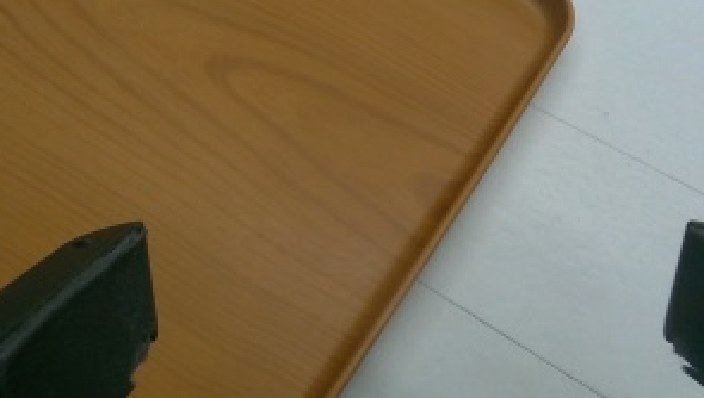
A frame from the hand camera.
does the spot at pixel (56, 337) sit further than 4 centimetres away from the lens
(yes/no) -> yes
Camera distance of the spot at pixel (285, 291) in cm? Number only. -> 17.8
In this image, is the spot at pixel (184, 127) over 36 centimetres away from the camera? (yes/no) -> no
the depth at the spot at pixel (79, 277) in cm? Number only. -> 6.9
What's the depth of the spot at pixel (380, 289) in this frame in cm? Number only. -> 17.9
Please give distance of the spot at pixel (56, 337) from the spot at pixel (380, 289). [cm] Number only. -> 12.6
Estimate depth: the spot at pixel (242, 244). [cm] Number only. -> 18.5
